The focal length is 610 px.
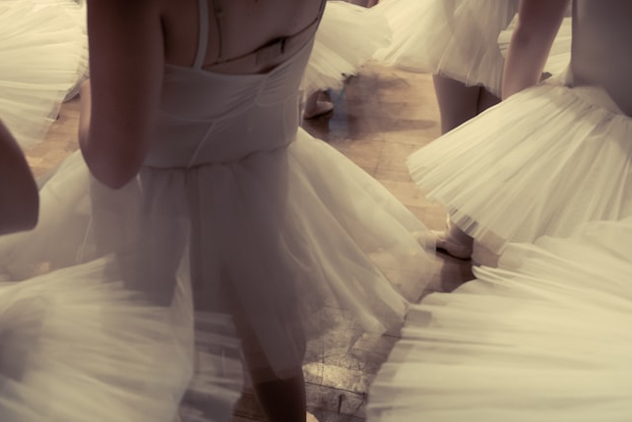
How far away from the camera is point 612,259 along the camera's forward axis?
959 millimetres

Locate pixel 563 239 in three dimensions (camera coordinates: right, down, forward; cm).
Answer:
(41, 5, 106)

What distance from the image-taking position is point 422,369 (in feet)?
2.92

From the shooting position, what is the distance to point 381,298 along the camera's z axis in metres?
1.26

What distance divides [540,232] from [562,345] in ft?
1.55

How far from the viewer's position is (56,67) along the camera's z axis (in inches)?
60.2

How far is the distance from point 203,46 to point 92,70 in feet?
0.53

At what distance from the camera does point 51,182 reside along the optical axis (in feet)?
3.99

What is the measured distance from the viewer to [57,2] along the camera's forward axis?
68.8 inches

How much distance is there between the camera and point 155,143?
1.03 metres

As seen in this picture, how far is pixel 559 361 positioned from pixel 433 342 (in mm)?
176

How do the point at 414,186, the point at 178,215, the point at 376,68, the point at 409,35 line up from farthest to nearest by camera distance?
the point at 376,68
the point at 414,186
the point at 409,35
the point at 178,215

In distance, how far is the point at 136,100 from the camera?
33.5 inches

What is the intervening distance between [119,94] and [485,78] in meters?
1.43

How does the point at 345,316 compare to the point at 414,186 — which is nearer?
the point at 345,316

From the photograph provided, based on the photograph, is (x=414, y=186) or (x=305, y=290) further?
(x=414, y=186)

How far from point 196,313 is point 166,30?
45 cm

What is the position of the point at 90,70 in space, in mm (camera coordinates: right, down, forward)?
(-323, -200, 853)

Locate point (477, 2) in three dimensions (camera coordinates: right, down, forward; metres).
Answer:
(0.51, -0.67, 2.04)

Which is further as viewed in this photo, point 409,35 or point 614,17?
point 409,35

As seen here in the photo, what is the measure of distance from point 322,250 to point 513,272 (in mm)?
368

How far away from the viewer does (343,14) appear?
1624 millimetres

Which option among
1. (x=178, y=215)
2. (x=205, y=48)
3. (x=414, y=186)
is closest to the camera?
(x=205, y=48)
